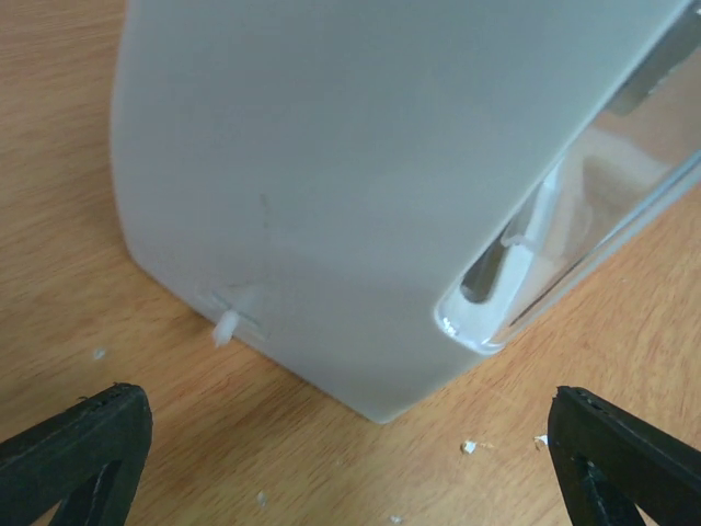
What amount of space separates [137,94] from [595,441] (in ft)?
0.35

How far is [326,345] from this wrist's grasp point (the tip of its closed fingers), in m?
0.02

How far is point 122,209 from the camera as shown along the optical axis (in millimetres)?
111

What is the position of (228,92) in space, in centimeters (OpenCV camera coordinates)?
(-2.0, -2.8, 7.2)

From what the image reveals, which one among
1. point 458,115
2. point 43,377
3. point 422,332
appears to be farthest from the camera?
point 43,377

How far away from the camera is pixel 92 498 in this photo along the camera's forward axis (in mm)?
81

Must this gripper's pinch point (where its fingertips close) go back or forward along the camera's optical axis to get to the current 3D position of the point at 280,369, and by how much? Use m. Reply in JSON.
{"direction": "forward", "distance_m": 0.038}

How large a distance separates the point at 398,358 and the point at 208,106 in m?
0.07

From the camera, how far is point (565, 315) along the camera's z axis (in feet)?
0.58

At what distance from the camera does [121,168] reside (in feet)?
0.32

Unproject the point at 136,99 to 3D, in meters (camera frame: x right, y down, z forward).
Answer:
(-0.040, -0.031, 0.082)

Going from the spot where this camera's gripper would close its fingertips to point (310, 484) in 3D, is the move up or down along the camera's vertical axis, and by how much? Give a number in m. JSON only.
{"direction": "down", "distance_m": 0.031}

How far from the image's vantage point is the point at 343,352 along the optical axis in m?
0.11

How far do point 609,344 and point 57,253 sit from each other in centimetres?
20.5

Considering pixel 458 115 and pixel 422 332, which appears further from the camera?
pixel 422 332

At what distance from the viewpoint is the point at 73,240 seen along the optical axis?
0.426ft

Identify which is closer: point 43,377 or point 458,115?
point 458,115

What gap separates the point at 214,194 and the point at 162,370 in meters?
0.06

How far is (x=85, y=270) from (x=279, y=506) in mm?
89

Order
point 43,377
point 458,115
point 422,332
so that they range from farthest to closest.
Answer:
point 43,377 → point 422,332 → point 458,115

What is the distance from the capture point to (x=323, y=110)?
0.07 meters

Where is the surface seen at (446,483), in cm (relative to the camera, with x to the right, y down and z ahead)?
(3.1, 7.1, 13.5)

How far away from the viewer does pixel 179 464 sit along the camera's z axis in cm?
11.5

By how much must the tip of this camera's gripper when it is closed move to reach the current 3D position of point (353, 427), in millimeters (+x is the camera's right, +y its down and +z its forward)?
(1, 18, 37)

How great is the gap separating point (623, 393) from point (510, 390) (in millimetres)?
53

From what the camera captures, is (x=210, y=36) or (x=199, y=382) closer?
(x=210, y=36)

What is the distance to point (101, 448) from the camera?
0.08 metres
